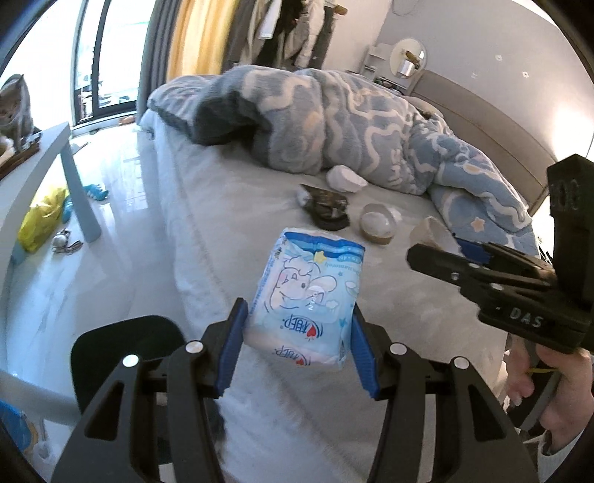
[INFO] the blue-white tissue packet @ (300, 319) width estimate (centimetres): 5
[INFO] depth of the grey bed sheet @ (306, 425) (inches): 5
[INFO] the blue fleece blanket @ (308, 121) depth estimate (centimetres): 28
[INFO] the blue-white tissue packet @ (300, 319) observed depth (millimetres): 107
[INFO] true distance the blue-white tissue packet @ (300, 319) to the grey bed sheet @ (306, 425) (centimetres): 10
